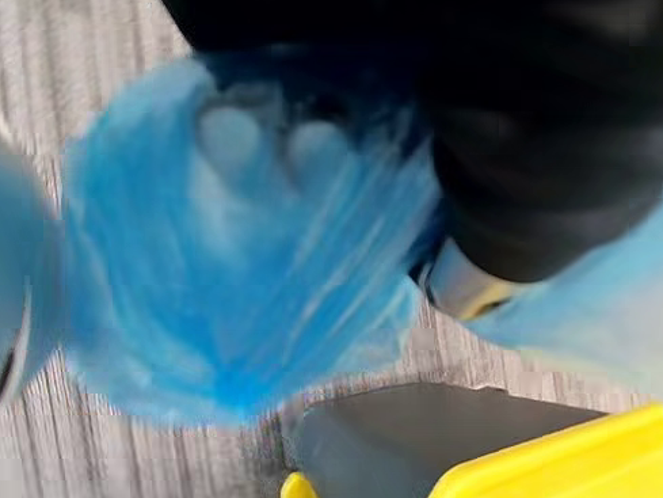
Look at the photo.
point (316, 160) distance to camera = 4 inches
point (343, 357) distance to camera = 5 inches
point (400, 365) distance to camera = 27 inches
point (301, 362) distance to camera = 5 inches
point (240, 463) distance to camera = 23 inches
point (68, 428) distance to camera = 20 inches
